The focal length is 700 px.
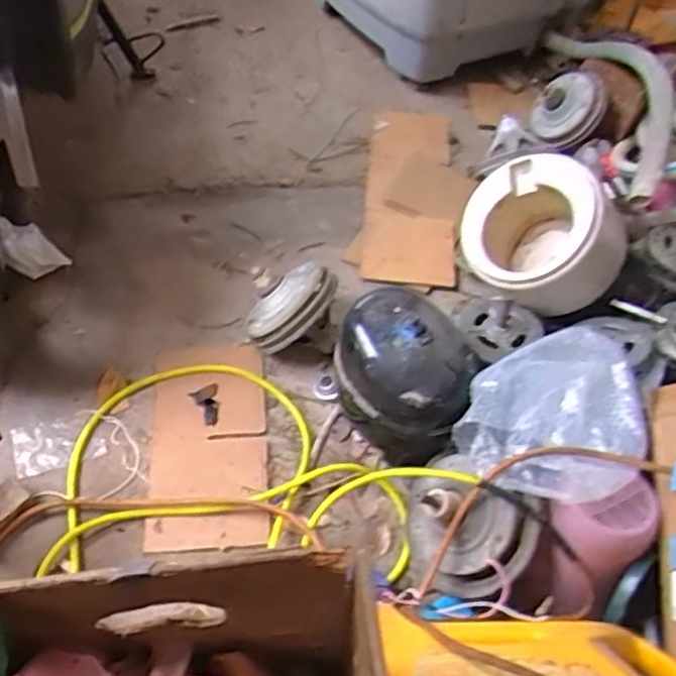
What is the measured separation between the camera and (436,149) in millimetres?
1400

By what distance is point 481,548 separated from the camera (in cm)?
73.7

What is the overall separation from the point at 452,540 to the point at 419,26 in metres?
0.99

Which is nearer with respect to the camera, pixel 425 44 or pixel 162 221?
pixel 162 221

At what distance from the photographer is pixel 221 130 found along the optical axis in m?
1.28

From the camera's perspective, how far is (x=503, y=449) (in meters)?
0.77

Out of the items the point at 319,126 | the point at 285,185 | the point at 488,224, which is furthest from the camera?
the point at 319,126

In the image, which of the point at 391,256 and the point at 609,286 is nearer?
the point at 609,286

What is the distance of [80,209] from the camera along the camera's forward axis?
1.09 m

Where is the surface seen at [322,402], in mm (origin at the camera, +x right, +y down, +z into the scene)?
(-21, 85, 933)

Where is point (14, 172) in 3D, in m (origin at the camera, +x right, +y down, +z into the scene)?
(-0.353, -0.181, 0.768)

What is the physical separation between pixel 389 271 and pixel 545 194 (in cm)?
26.6

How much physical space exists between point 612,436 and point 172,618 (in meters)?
0.51

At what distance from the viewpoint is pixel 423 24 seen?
132.5 centimetres

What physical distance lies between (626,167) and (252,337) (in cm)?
69.5

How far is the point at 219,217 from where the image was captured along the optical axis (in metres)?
1.16

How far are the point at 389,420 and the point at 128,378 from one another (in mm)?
352

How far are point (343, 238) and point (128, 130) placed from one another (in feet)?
1.44

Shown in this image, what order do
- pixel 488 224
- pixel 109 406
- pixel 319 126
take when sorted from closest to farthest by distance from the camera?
1. pixel 109 406
2. pixel 488 224
3. pixel 319 126

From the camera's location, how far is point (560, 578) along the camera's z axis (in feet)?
2.34

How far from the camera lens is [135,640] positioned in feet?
1.60

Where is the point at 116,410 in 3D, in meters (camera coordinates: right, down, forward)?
(-0.283, 0.092, 0.900)

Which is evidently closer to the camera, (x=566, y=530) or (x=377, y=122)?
(x=566, y=530)
